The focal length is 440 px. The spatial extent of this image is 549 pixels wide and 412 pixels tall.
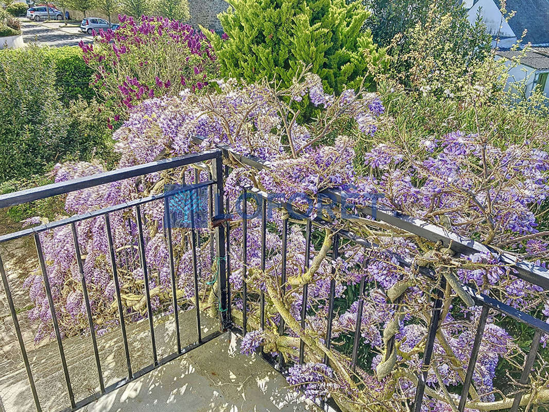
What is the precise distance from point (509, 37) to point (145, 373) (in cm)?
2216

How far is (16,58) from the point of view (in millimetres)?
7121

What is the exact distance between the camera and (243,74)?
21.0ft

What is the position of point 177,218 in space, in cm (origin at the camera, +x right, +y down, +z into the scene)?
(-62, 8, 281)

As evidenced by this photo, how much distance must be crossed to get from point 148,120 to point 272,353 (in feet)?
5.48

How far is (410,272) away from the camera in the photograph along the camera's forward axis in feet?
4.83

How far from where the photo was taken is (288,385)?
2240 mm

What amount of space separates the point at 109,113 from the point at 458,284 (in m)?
7.52

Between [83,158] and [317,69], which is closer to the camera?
[317,69]

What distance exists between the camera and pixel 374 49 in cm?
627

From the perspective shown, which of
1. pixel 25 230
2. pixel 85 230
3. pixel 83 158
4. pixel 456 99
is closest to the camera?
pixel 25 230

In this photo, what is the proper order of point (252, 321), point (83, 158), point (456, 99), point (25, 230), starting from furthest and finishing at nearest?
point (83, 158), point (456, 99), point (252, 321), point (25, 230)

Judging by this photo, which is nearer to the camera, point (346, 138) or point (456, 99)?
point (346, 138)

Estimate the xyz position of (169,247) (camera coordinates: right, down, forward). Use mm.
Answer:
(-514, 205, 2146)

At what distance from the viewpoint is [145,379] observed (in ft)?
7.42

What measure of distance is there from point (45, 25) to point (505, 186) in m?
40.2

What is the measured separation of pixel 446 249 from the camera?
1.32 m

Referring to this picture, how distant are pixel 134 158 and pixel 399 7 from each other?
21.5 ft

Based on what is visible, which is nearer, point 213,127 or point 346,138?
point 346,138

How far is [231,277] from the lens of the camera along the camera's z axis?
254cm

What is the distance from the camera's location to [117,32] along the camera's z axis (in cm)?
801

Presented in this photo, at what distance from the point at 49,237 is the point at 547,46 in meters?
26.3

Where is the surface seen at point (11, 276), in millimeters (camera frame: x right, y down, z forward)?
(-3113, 837, 5195)
